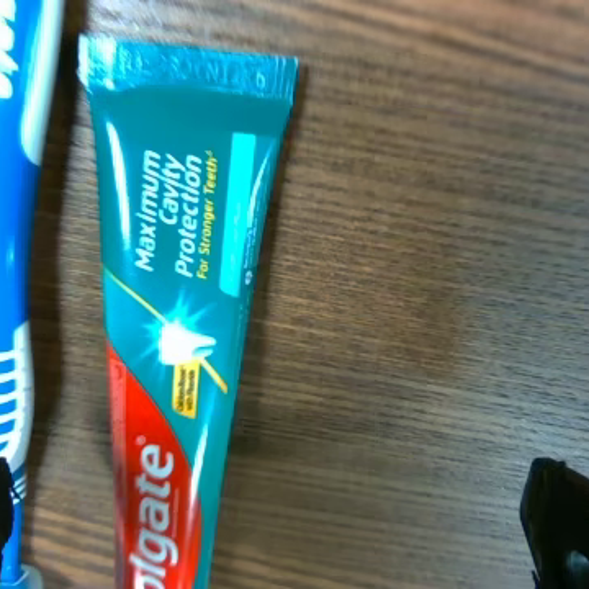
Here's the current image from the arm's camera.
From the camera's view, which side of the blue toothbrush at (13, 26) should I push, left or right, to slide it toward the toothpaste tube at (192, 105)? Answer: left
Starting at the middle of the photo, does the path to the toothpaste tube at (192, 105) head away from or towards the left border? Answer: towards
